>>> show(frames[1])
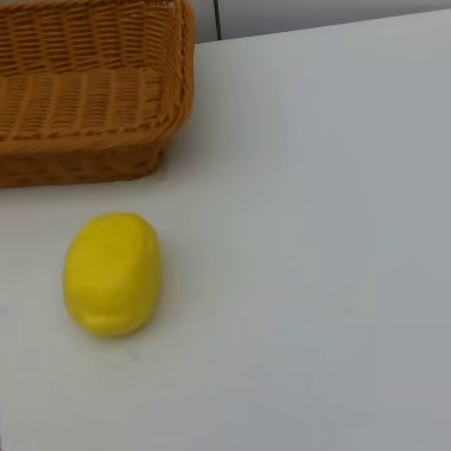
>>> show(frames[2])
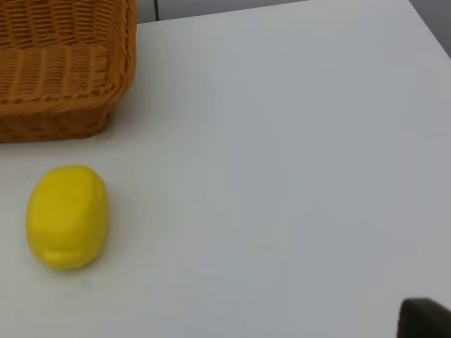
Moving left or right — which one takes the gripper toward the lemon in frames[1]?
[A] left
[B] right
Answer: A
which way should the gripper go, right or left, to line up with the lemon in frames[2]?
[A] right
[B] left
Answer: B
